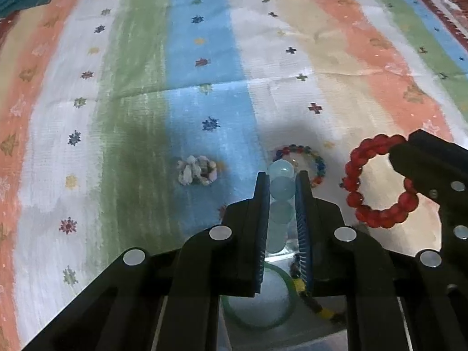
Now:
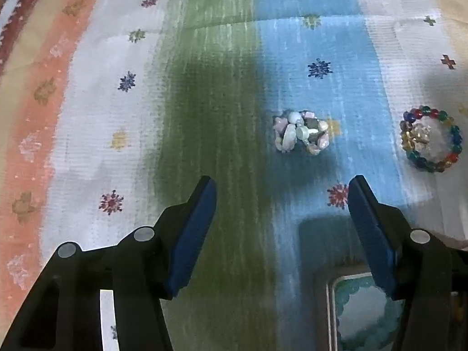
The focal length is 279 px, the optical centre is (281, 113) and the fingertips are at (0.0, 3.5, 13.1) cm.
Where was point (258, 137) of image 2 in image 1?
[167, 176]
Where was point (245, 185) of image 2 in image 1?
[159, 210]
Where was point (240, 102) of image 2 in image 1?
[154, 152]
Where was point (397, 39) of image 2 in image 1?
[272, 96]
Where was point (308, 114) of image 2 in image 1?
[201, 157]
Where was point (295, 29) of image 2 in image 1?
[193, 95]
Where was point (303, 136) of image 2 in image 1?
[197, 172]
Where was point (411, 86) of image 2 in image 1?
[282, 131]
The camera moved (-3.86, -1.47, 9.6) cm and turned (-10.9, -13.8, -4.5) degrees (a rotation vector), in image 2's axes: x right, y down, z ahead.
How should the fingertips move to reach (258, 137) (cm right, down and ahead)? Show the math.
Match in image 1: (167, 176)
Lens distortion: too large to triangulate
Estimated depth ≈ 22.3 cm
Right of the camera = (x - centre x) · depth / focal length = (258 - 281) · 22.3 / 279 = -1.8 cm
Down from the camera = (y - centre y) · depth / focal length = (137 - 113) · 22.3 / 279 = 1.9 cm
From the fingertips = (right, down, depth) - fingertips = (-1.8, 1.9, 22.3) - (0.0, 3.5, 13.1) = (-1.8, -1.6, 9.2) cm
Between the fingers? no
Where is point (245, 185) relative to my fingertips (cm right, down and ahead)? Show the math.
Match in image 1: (159, 210)
Lens distortion: too large to triangulate
Estimated depth ≈ 20.4 cm
Right of the camera ≈ -2.7 cm
Down from the camera ≈ 5.4 cm
From the fingertips = (right, down, depth) - fingertips = (-2.7, 5.4, 20.4) - (0.0, 3.5, 13.1) = (-2.7, 1.9, 7.3) cm
Between the fingers? no
